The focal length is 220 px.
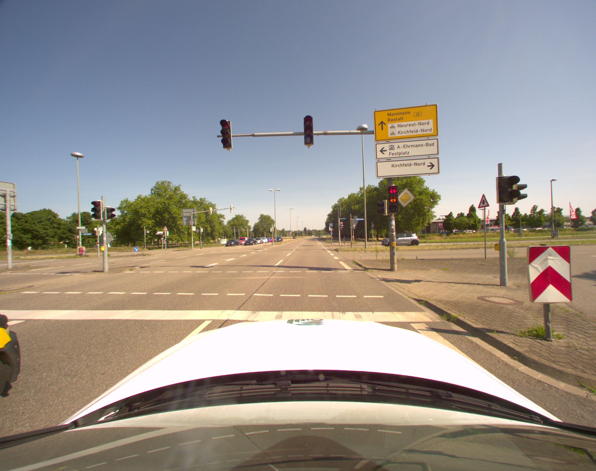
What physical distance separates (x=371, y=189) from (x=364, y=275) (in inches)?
1849

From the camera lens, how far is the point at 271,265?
11.6 m

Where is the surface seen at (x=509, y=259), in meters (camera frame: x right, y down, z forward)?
(11.03, 1.32, 11.85)

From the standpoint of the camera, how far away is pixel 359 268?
408 inches

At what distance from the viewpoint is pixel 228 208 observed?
120ft

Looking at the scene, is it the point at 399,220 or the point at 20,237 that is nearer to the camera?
the point at 399,220

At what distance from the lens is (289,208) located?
71379 millimetres

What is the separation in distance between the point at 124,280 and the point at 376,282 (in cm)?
887

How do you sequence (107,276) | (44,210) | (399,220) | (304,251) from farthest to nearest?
(44,210)
(399,220)
(304,251)
(107,276)

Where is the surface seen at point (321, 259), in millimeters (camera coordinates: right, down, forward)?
(1257, 1626, 14733)

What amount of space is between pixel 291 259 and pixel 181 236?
4737 cm

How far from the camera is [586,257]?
12824mm

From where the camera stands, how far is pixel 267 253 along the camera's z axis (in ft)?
64.8

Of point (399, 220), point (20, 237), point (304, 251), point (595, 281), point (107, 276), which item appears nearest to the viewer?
point (595, 281)

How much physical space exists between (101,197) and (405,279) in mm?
13605

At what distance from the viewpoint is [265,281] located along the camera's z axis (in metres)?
7.39

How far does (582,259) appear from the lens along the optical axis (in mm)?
11722

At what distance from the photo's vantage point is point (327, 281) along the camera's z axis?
741 cm

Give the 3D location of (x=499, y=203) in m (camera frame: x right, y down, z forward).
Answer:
(5.68, -0.86, 6.42)

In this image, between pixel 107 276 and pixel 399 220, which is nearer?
pixel 107 276

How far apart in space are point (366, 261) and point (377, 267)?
281 cm

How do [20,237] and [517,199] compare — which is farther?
[20,237]

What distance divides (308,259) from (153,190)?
55.4 metres
